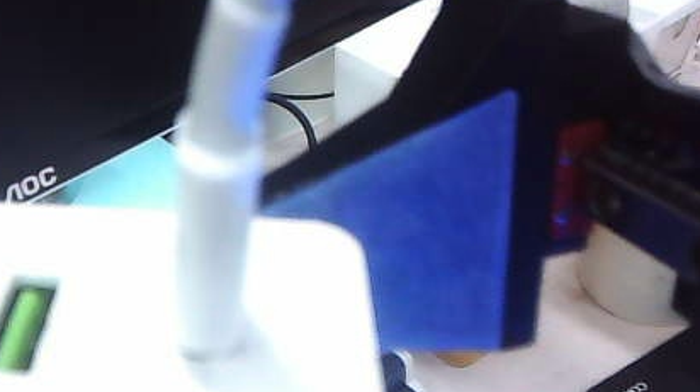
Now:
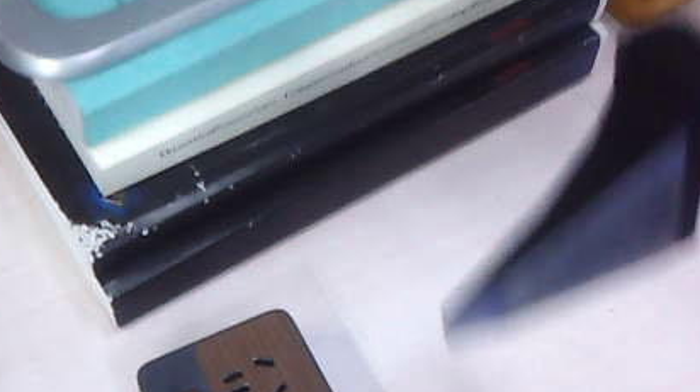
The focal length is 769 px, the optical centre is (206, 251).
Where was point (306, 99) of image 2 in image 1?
out of view
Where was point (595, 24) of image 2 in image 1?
[409, 379]
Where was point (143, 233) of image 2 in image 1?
out of view
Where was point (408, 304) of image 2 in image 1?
out of view
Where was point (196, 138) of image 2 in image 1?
out of view
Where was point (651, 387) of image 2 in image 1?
out of view
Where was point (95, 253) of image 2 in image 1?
out of view
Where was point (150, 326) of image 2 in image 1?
out of view
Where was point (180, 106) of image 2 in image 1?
out of view
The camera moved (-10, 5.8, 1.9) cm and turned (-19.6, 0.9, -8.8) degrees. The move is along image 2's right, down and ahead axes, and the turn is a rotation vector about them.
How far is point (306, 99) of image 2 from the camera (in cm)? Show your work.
Match in image 1: out of view, so can't triangulate
Depth by eye ≈ 35.1 cm
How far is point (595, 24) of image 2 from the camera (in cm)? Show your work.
Match in image 1: (409, 379)
Lens distortion: small
Without the rotation = (409, 379) rotated by (19.6, -0.9, 8.8) degrees = (394, 143)
Parallax in x = 394 - 595 = -201 px
Pixels from centre = 394 - 206 = 188 px
Depth = (focal length × move right - pixels from centre × move ahead) / parallax = (769 × (-10) - 188 × 1.9) / (-201) = (-7690 - 357.2) / (-201) = -8047.2 / (-201) = 40.0 cm
